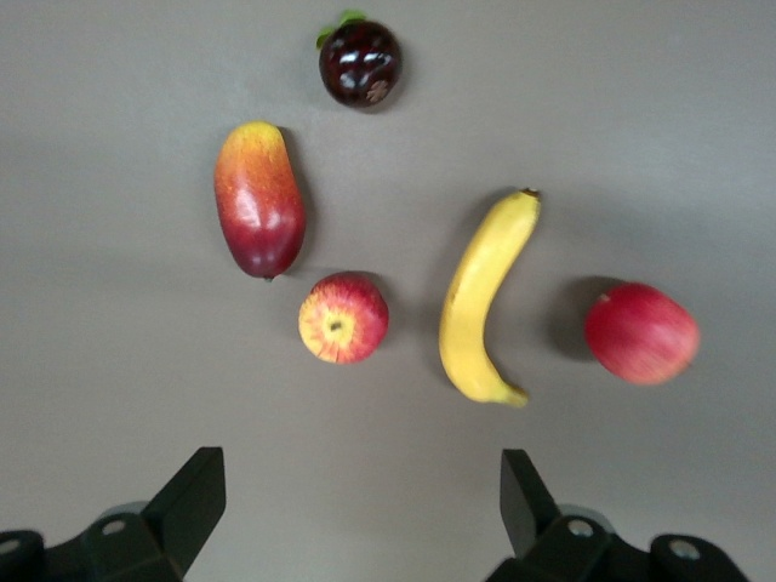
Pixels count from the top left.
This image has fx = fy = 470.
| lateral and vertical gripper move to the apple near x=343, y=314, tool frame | 2.7 cm to the left, 3.1 cm up |
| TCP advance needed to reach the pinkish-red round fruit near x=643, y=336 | 18.2 cm |
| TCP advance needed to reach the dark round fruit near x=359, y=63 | 18.1 cm |
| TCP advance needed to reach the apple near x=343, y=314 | 20.1 cm |
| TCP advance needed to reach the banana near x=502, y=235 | 20.7 cm |
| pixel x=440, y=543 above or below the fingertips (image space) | below |
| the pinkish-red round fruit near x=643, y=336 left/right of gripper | right |
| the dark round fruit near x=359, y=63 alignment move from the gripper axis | 1.3 cm to the left, 20.9 cm up |
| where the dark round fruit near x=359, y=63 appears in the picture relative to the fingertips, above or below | above |
